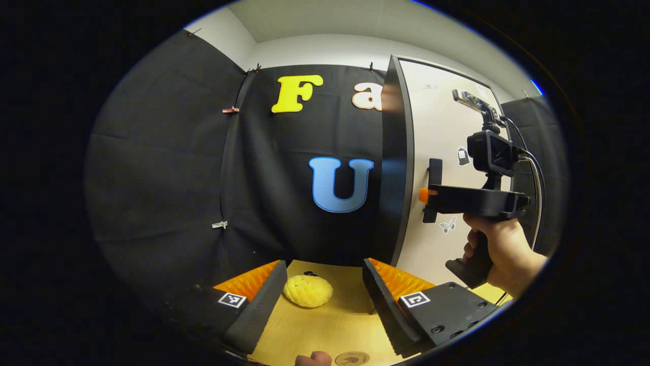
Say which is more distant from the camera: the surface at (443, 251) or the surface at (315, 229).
The surface at (315, 229).
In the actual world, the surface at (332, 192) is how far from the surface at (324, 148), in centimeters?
26.3 cm.
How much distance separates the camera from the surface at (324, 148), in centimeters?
82.0 cm.
